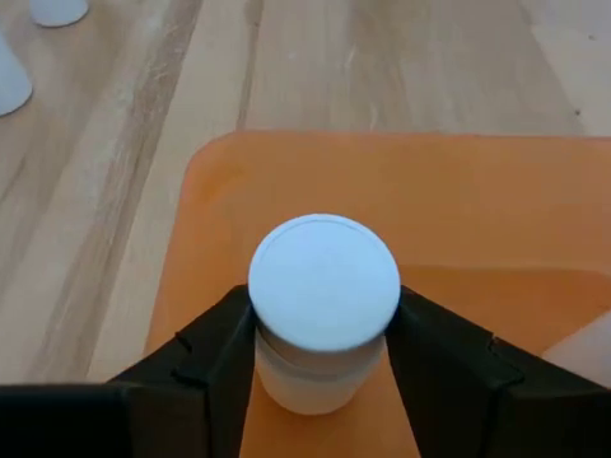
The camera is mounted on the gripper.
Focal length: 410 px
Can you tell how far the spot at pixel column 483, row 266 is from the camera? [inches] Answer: 7.3 inches
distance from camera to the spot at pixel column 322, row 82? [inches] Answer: 10.1 inches
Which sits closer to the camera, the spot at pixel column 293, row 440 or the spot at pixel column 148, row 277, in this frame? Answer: the spot at pixel column 293, row 440
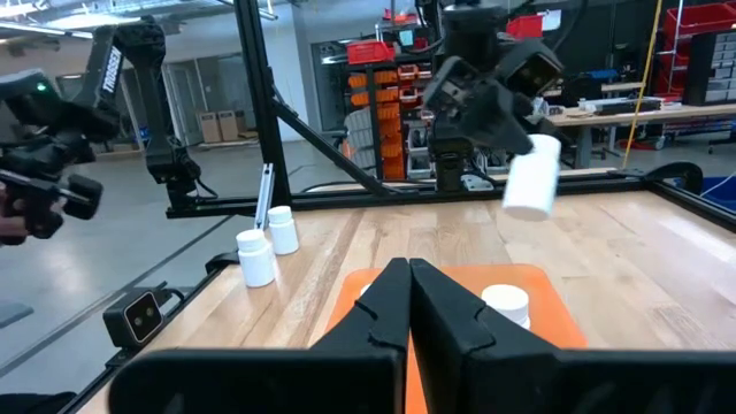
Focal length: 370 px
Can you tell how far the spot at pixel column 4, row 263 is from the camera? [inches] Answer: 112.0 inches
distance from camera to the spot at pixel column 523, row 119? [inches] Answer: 15.8 inches
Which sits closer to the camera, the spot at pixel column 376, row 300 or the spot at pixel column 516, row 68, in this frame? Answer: the spot at pixel column 376, row 300
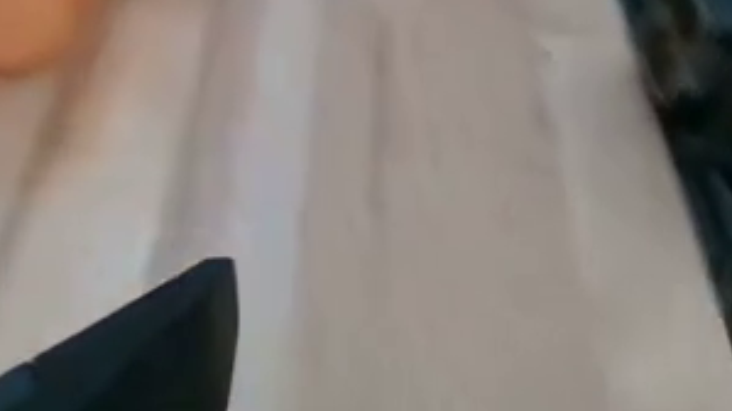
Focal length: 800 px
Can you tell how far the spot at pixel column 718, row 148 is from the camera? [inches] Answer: 11.2 inches
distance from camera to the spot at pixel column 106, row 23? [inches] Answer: 12.5 inches
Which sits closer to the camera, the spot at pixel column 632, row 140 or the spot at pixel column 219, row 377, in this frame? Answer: the spot at pixel column 219, row 377
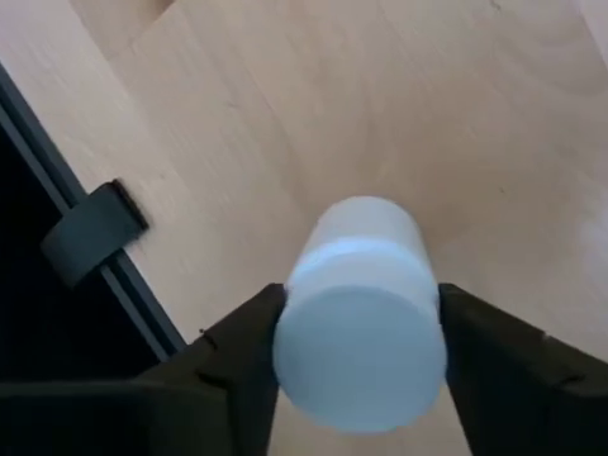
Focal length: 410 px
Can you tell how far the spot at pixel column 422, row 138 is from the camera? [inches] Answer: 5.5 inches
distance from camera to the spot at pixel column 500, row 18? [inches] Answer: 4.8 inches
